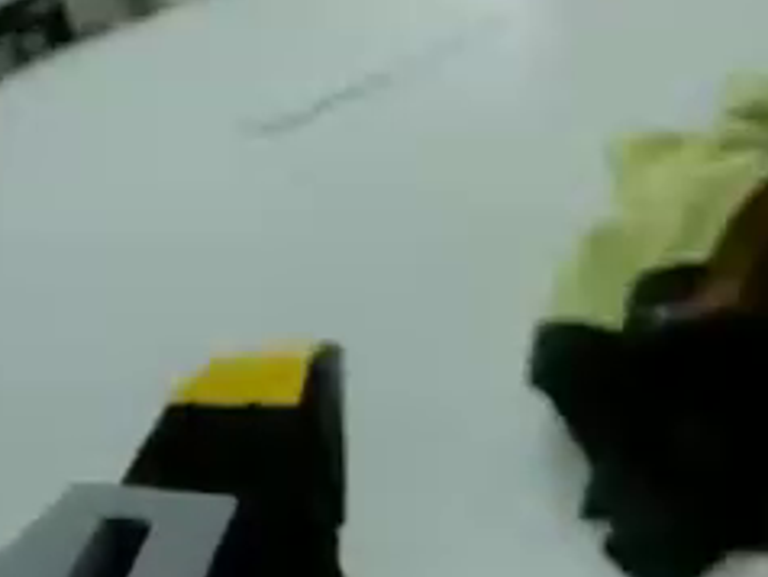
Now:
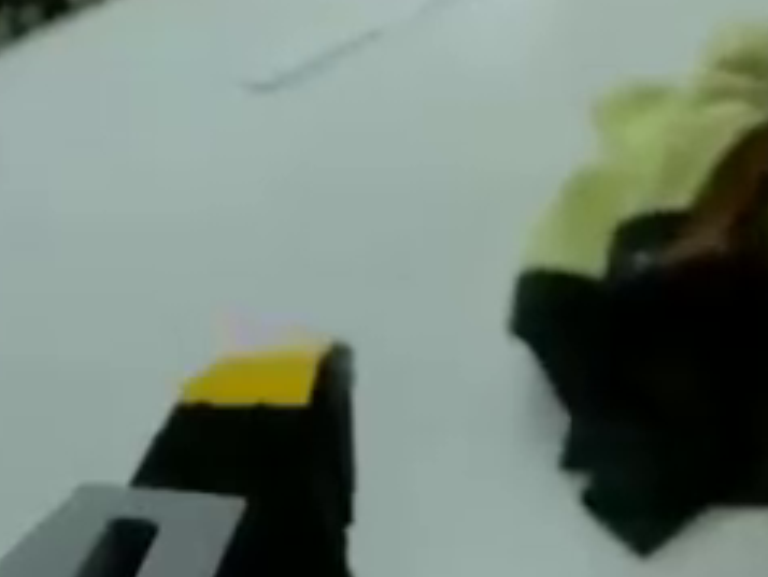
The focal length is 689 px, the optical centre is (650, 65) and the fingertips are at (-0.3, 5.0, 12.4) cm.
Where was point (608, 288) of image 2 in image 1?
[628, 341]
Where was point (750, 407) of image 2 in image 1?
out of view
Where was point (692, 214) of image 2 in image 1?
[710, 266]
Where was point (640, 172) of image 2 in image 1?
[658, 225]
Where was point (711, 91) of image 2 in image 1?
[727, 142]
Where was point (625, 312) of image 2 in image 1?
[646, 365]
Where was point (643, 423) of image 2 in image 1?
[664, 475]
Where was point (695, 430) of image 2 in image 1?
[715, 481]
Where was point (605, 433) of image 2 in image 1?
[625, 485]
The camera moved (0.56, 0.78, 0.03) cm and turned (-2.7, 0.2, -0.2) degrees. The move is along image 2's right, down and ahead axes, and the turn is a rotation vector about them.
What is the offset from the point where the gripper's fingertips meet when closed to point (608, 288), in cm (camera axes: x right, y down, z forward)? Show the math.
Match in image 1: (628, 341)
Lens distortion: noticeable, but triangulation still works here
Without the rotation = (628, 341) rotated by (2.7, -0.2, 0.2) degrees = (625, 304)
Shift in x = 625 - 608 = 17 px
Pixels from centre = 625 - 650 = -25 px
Depth = (focal length * move right - pixels from centre * move ahead) / shift = (689 * 0.56 - (-25) * 0.03) / 17 = (385.84 - (-0.75)) / 17 = 386.59 / 17 = 22.7 cm
Right of the camera ~ -1.5 cm
Down from the camera ~ 7.7 cm
Offset = (right, down, depth) - fingertips = (-1.5, 7.7, 22.7) - (-0.3, 5.0, 12.4) = (-1.2, 2.7, 10.3) cm
Between the fingers? no
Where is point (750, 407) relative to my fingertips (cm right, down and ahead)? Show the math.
Match in image 1: out of view, so can't triangulate
Depth ~ 22.9 cm
Right of the camera ~ 3.7 cm
Down from the camera ~ 12.6 cm
Offset = (right, down, depth) - fingertips = (3.7, 12.6, 22.9) - (-0.3, 5.0, 12.4) = (4.0, 7.6, 10.5) cm
Between the fingers? no
